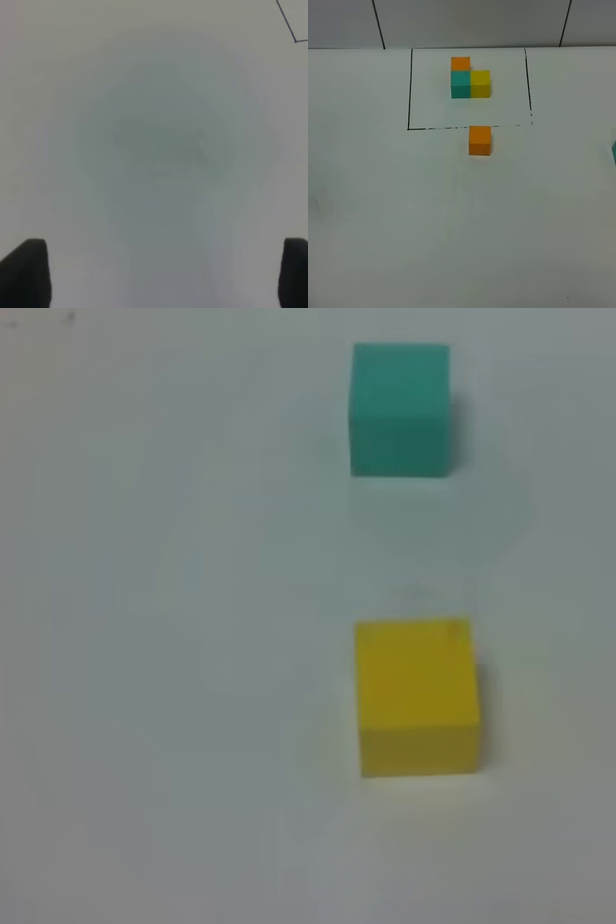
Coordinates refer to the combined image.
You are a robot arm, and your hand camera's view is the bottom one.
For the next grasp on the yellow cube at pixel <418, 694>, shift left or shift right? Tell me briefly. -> The lateral correction needed for the yellow cube at pixel <418, 694> is to the right.
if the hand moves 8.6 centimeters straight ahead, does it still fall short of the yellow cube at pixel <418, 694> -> Yes.
